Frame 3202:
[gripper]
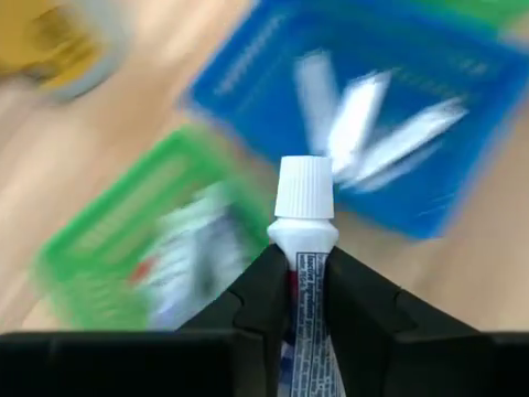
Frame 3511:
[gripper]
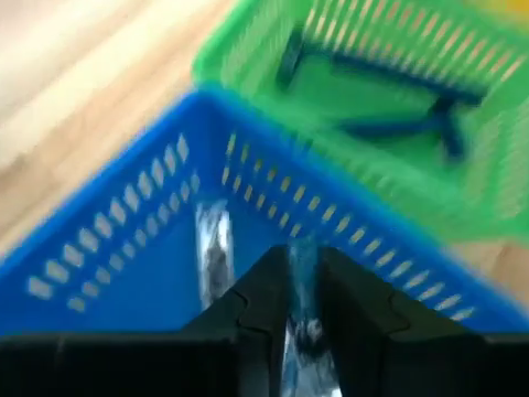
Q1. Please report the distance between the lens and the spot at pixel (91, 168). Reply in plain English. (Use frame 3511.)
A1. From the lens, the spot at pixel (91, 168) is about 0.182m away.

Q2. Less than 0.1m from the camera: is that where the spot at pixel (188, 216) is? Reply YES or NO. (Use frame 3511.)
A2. NO.

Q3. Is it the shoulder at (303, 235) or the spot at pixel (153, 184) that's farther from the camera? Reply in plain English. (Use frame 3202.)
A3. From the camera's viewpoint, the farther of the shoulder at (303, 235) and the spot at pixel (153, 184) is the spot at pixel (153, 184).

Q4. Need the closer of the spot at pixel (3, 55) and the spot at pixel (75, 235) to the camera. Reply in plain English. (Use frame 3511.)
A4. Measured from the camera, the closer of the spot at pixel (3, 55) and the spot at pixel (75, 235) is the spot at pixel (75, 235).

